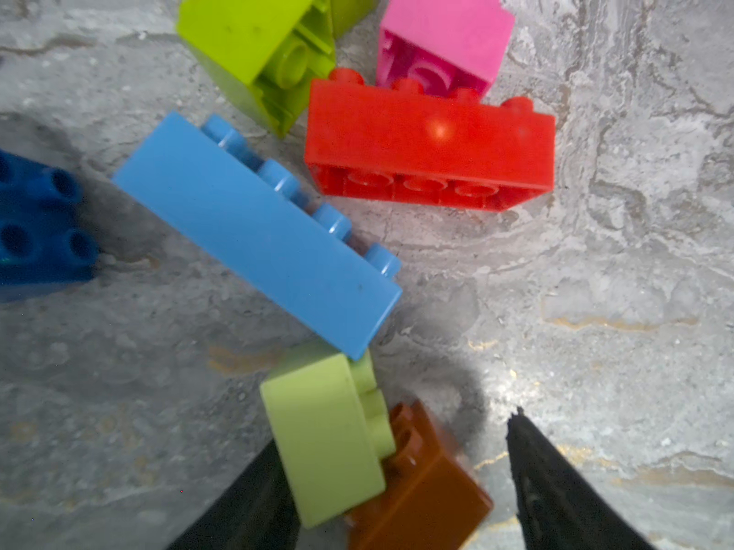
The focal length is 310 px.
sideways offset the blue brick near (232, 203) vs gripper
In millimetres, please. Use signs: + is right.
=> -40
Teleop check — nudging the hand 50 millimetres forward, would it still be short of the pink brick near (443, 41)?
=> No.
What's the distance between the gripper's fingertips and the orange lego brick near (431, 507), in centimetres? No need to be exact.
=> 2
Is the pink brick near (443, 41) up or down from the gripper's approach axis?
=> up
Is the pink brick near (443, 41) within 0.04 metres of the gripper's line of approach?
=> No.
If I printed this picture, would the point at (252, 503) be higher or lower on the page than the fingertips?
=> Lower.
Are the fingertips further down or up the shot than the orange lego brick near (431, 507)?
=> Up.
